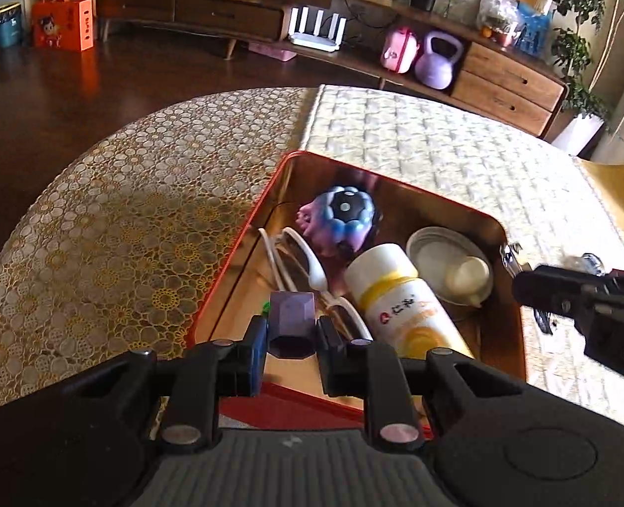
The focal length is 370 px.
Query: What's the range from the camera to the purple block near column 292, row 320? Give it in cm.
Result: In this image, the depth of the purple block near column 292, row 320 is roughly 14.5 centimetres.
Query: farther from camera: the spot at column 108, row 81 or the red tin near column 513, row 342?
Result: Out of the spot at column 108, row 81 and the red tin near column 513, row 342, the one further from the camera is the spot at column 108, row 81.
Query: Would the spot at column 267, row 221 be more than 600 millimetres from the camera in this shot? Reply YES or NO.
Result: NO
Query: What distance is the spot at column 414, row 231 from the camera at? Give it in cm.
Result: The z-distance from the camera to the spot at column 414, row 231 is 29.7 centimetres.
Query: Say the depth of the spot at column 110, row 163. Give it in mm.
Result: From the lens, the spot at column 110, row 163 is about 319 millimetres away.
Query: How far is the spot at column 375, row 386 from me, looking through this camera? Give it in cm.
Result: Along the camera's viewing axis, the spot at column 375, row 386 is 7.9 centimetres out.
